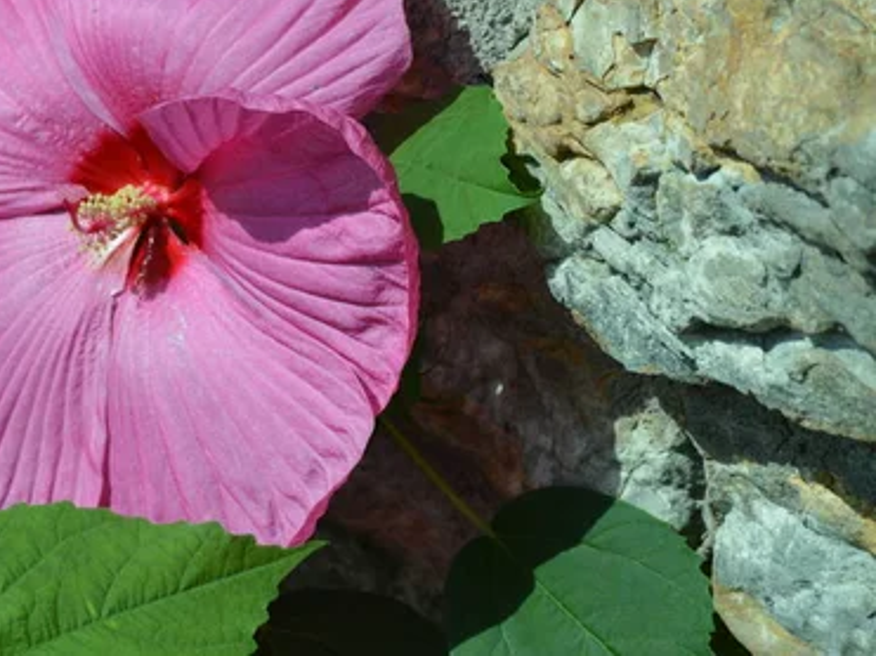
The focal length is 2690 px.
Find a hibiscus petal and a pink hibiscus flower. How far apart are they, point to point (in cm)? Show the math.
Hibiscus petal: at (260, 319), depth ≈ 80.1 cm
Pink hibiscus flower: at (112, 199), depth ≈ 83.1 cm
Offset in the image plane ≈ 5.7 cm
Depth offset = 83.1 − 80.1 = 3.0 cm
Straight-line distance = √(offset in the image plane² + depth offset²) = √(5.7² + 3.0²) = 6.4 cm
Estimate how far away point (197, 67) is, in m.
0.797
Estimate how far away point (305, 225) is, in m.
0.783
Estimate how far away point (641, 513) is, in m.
0.816
